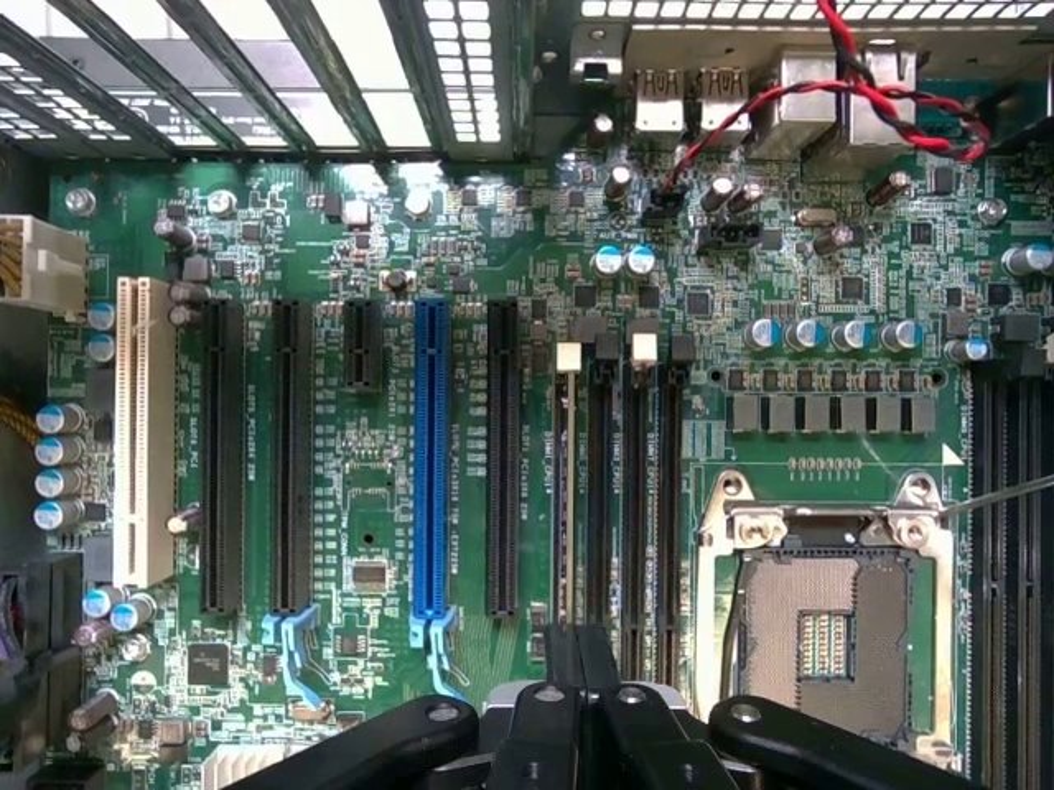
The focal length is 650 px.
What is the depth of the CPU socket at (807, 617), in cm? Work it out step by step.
Physical span ≈ 7.7 cm
Edges: (696, 617), (953, 619)
Span in pixels = sqrt((953 - 696)^2 + (619 - 617)^2) = 257 px
Distance = focal length * physical span / span in pixels = 650 * 7.7 / 257 = 19.5 cm
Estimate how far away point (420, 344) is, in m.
0.18
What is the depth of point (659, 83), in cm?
17.7
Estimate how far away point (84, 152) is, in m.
0.19
